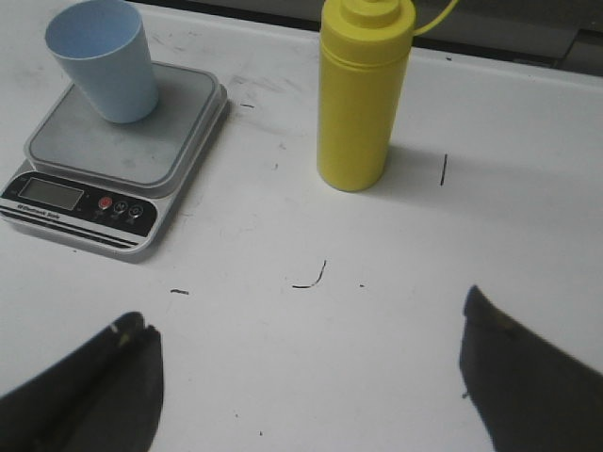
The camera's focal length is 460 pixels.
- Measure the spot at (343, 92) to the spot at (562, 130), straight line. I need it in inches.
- 10.5 in
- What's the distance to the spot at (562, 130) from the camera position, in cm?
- 46.4 cm
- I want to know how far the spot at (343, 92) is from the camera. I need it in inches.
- 13.0 in
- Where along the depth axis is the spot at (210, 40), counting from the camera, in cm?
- 54.6 cm
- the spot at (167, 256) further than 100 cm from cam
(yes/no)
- no
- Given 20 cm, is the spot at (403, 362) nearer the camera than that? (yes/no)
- no
